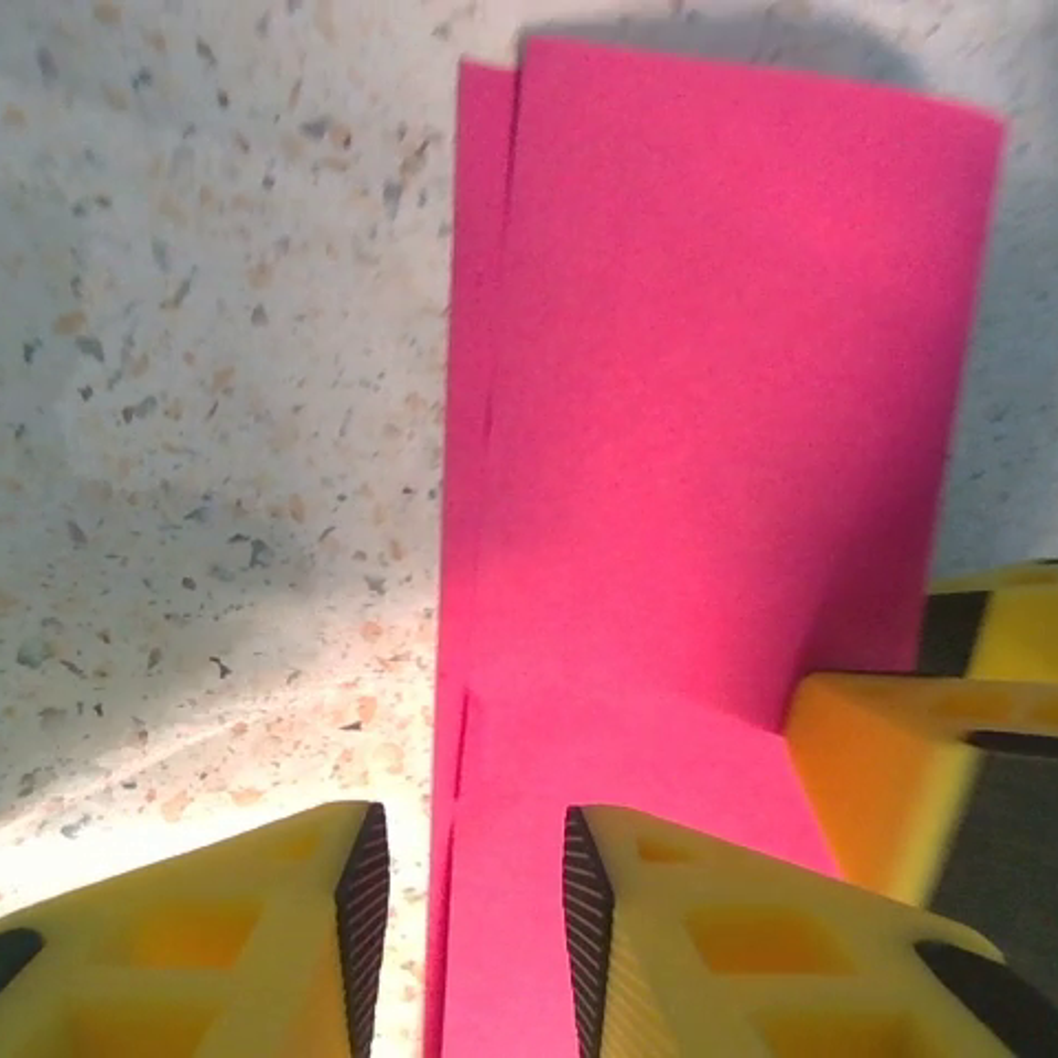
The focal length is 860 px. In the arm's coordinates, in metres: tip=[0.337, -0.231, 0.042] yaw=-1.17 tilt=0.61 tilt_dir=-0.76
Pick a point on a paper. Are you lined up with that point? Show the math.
Paper: at (717, 331)
Where the gripper would land, going straight down: (351, 725)
Gap right in the picture: about 0.059 m
Gap up in the picture: about 0.053 m
Picture right, in the arm's axes = (cos(yaw), sin(yaw)) = (cos(-1.17), sin(-1.17)) = (0.390, -0.921)
Picture up, in the arm's axes = (-sin(yaw), cos(yaw)) = (0.921, 0.390)
Move = gap right * picture right + gap up * picture up = 0.059 * (0.390, -0.921) + 0.053 * (0.921, 0.390) = (0.072, -0.034) m
Target = tip + move = (0.337, -0.231) + (0.072, -0.034) = (0.409, -0.265) m
Length of the move = sqrt(0.072^2 + (-0.034)^2) = 0.080 m
Lined up (within 0.02 m)? 0.080 >= 0.02, so no
